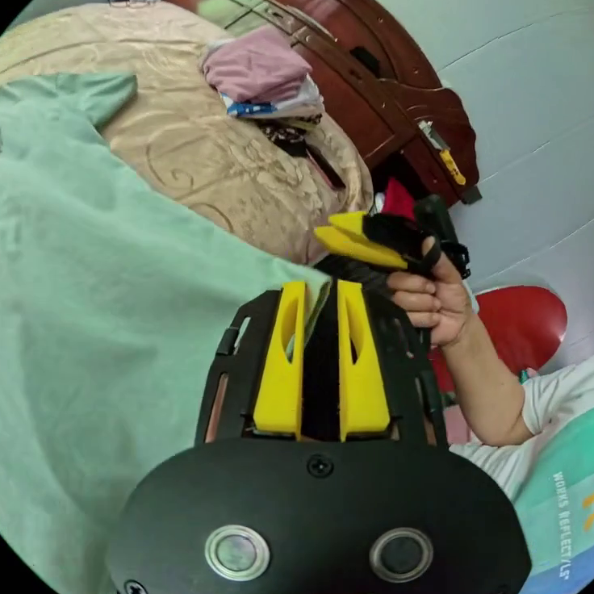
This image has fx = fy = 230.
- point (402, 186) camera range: 0.807 m
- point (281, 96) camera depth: 0.464 m
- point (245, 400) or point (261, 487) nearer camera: point (261, 487)
